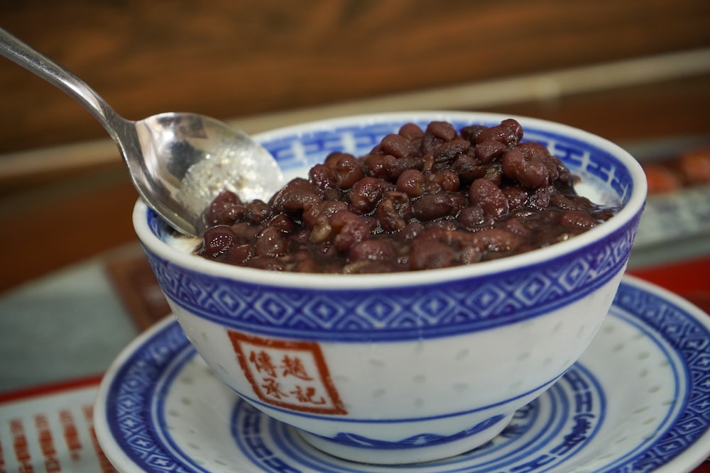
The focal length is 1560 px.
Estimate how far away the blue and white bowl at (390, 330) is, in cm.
31.4
